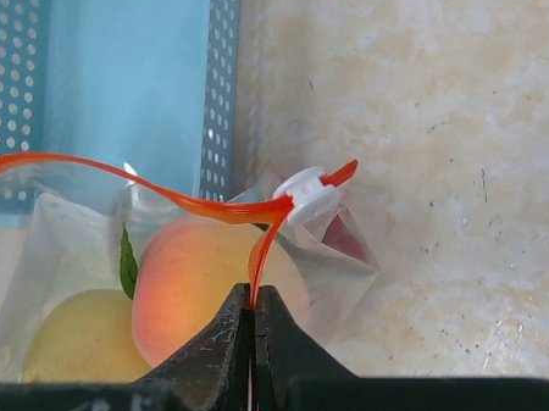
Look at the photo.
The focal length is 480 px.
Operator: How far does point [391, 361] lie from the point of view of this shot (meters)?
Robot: 0.353 m.
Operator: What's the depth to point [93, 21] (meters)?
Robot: 0.445 m.
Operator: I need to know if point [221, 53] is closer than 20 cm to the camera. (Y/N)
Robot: N.
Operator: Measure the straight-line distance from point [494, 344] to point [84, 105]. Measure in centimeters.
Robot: 39.6 cm.
